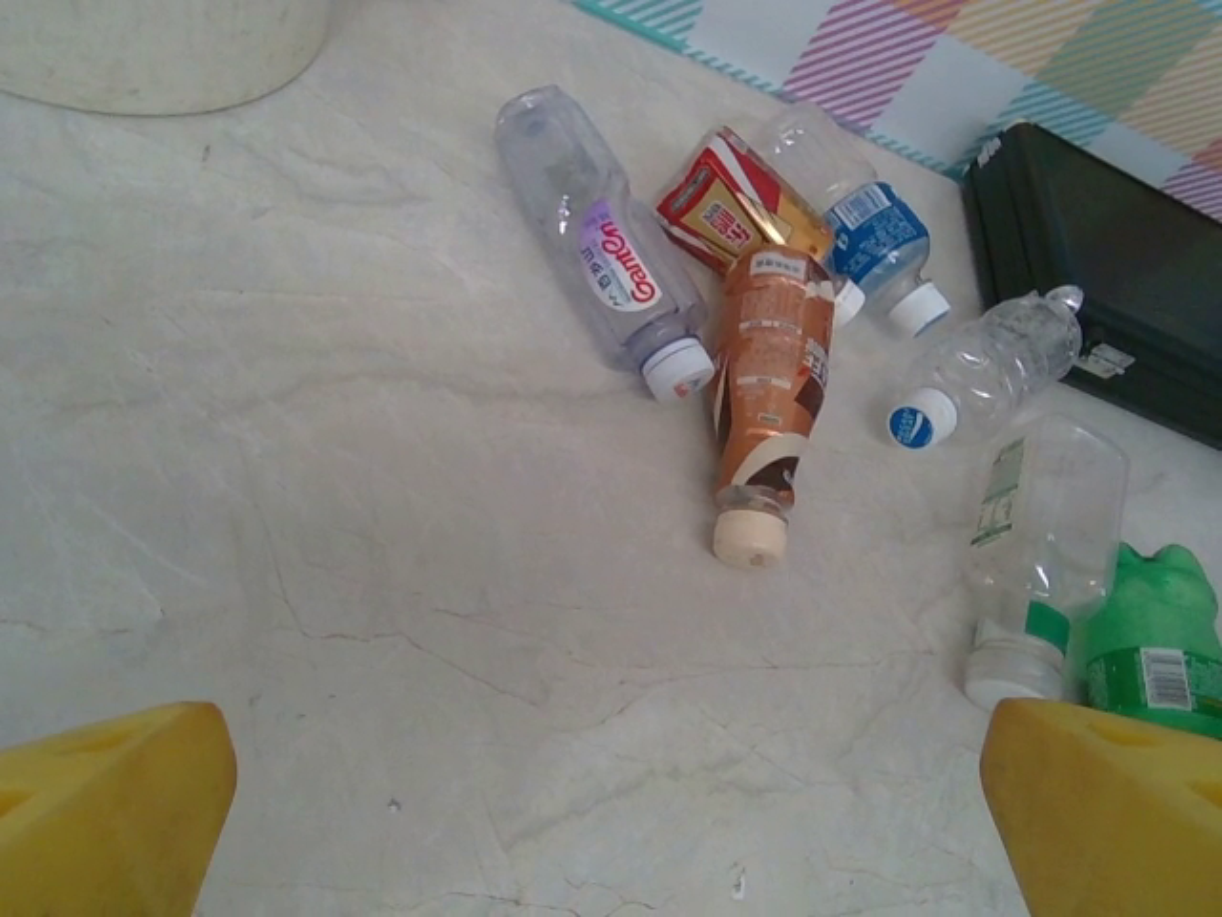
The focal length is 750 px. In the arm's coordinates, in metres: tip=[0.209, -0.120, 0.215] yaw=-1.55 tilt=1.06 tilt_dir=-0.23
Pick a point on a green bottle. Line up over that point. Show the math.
Green bottle: at (1152, 650)
Where the gripper would land: (364, 858)
Gap right in the picture ~ 0.358 m
Gap up in the picture ~ 0.093 m
Picture right, in the arm's axes = (cos(yaw), sin(yaw)) = (cos(-1.55), sin(-1.55)) = (0.021, -1.000)
Picture up, in the arm's axes = (-sin(yaw), cos(yaw)) = (1.000, 0.021)
Move = gap right * picture right + gap up * picture up = 0.358 * (0.021, -1.000) + 0.093 * (1.000, 0.021) = (0.101, -0.356) m
New position = tip + move = (0.209, -0.120) + (0.101, -0.356) = (0.310, -0.476) m
Distance to move = sqrt(0.101**2 + (-0.356)**2) = 0.370 m
Lined up before moving (within 0.02 m)? 0.370 >= 0.02, so no
